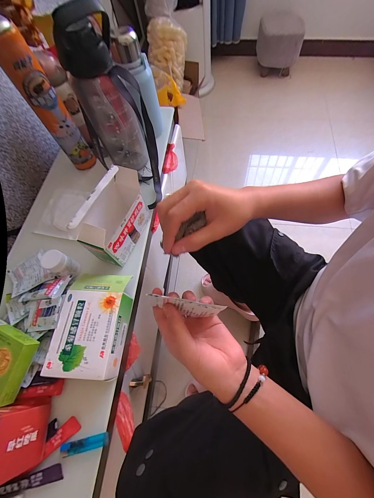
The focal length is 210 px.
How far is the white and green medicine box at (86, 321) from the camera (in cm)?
41.7
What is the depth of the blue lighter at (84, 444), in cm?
37.1
